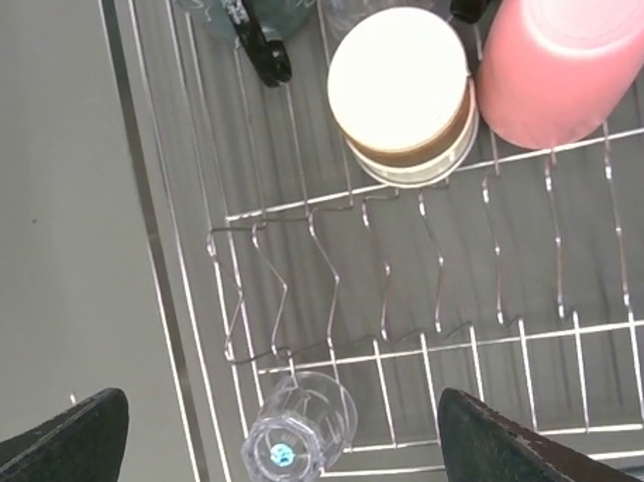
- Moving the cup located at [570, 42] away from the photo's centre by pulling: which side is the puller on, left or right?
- right
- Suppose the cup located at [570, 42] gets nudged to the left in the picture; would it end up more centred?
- yes
